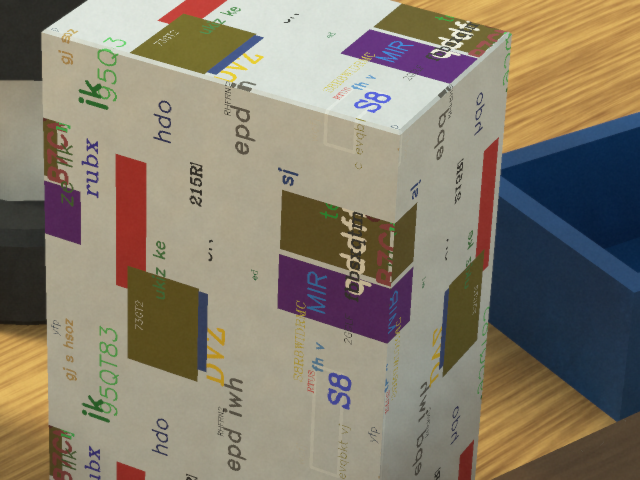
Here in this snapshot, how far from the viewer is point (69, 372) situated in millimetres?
718

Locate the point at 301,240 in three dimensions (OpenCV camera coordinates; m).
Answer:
(-0.005, 0.000, 0.659)

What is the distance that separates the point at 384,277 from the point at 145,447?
0.102 meters

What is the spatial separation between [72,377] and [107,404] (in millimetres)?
12

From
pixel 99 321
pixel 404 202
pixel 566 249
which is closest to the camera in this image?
pixel 404 202

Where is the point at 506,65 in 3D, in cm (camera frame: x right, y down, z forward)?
(4.8, -4.5, 68.1)

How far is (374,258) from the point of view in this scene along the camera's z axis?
65.0 centimetres

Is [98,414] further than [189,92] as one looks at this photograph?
Yes

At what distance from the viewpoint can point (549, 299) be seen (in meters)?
0.812

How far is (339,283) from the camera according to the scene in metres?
0.659

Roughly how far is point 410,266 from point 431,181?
22 mm

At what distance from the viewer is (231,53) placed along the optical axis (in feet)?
2.170

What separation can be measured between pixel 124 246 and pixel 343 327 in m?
0.065

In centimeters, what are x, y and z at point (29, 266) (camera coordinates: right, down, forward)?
(-8.9, 0.8, 81.7)

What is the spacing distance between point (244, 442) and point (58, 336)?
0.060 meters

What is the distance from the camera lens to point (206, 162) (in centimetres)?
66.2

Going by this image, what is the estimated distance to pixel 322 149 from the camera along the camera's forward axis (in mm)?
643

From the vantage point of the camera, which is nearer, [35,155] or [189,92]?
[189,92]

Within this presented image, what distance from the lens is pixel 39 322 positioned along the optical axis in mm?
830

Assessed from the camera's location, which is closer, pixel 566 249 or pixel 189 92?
pixel 189 92

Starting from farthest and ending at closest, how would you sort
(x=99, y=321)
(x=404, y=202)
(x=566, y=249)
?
1. (x=566, y=249)
2. (x=99, y=321)
3. (x=404, y=202)

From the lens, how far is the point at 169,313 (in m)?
0.691

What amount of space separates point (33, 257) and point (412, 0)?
0.913 ft
